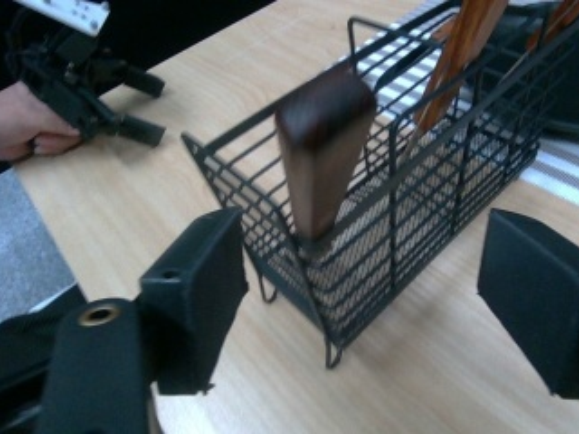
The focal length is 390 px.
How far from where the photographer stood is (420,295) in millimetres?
252

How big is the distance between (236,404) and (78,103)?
295 millimetres

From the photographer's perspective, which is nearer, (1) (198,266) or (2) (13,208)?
(1) (198,266)

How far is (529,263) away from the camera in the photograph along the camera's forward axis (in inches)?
3.19

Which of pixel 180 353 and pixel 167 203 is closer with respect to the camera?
pixel 180 353

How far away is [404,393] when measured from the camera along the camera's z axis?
219mm

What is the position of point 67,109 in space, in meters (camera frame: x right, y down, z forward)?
(-0.199, -0.097, 0.372)

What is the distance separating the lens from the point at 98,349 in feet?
0.207

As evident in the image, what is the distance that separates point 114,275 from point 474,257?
0.273m

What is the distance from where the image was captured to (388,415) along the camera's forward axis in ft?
0.702

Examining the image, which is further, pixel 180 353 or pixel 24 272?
pixel 24 272

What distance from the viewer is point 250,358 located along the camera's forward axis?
253 millimetres

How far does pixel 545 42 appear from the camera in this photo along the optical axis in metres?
0.193

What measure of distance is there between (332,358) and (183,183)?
8.66 inches

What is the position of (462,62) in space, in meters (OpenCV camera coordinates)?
(0.066, -0.059, 0.144)

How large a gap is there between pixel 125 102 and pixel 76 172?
11.9cm

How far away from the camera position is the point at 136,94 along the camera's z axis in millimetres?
498
